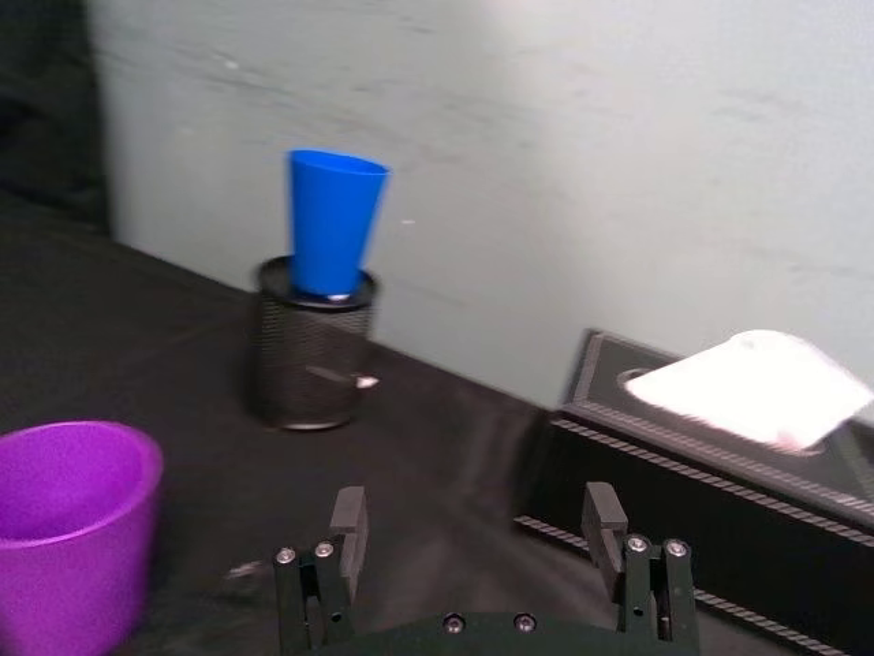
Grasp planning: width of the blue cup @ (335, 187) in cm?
4.8
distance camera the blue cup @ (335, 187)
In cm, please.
31.0
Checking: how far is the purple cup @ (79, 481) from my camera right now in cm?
22.3
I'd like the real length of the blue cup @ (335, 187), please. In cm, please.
9.5
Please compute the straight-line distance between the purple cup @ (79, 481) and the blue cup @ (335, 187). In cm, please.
19.2
